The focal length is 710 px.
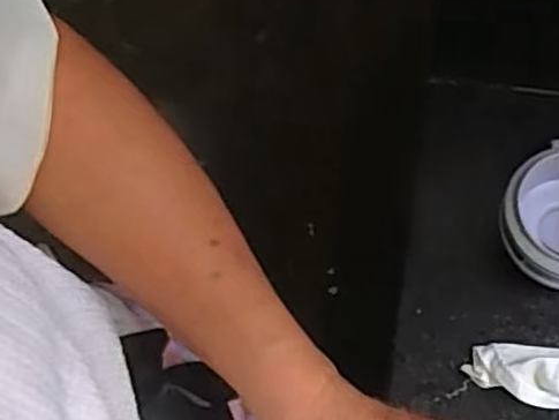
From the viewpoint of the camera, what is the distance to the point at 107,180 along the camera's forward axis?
329 mm

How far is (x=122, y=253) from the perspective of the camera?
333 mm

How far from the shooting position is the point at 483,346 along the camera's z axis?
0.553m

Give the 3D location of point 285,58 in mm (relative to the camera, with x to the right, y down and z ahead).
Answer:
(18, -335, 1605)

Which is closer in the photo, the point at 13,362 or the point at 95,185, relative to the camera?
the point at 13,362

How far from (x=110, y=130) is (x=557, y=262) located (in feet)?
1.160

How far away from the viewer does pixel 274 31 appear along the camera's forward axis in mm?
1590

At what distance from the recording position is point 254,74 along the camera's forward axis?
163.4 cm

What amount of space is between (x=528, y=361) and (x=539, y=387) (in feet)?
0.073

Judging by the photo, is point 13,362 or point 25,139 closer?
point 13,362

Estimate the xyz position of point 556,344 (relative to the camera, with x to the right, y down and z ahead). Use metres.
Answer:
(0.224, 0.109, 0.546)

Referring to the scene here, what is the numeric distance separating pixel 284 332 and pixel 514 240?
0.298 metres

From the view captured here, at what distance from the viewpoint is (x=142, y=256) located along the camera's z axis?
32.8 centimetres

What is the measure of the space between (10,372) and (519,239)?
39.8 cm

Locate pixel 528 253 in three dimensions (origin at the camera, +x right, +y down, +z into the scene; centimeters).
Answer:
(19.6, 3.4, 53.7)

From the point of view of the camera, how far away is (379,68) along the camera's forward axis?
1547 mm

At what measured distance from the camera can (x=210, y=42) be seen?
1650mm

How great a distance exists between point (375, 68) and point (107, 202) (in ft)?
4.231

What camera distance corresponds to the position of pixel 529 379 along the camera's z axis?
1.741ft

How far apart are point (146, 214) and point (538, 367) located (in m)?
0.354
